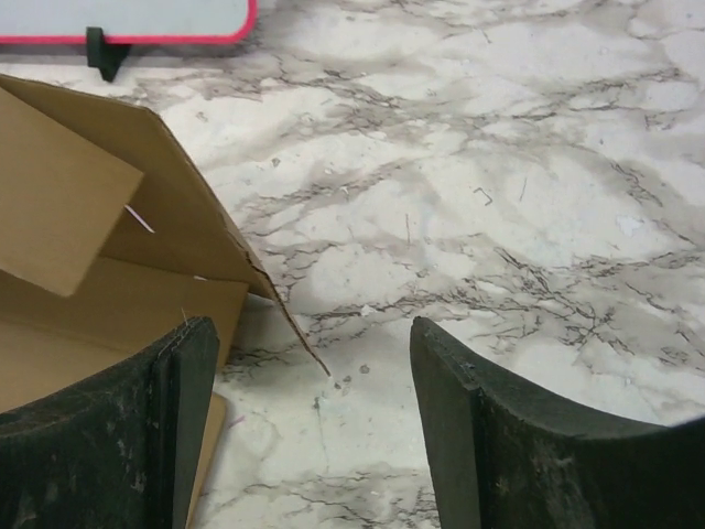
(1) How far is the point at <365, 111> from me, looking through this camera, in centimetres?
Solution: 36.6
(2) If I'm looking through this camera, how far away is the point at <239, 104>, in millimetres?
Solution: 379
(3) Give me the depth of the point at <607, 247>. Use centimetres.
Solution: 31.0
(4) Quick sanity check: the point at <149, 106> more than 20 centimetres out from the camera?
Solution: Yes
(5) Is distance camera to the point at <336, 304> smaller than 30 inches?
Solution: Yes
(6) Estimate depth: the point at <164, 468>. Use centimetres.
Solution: 10.0
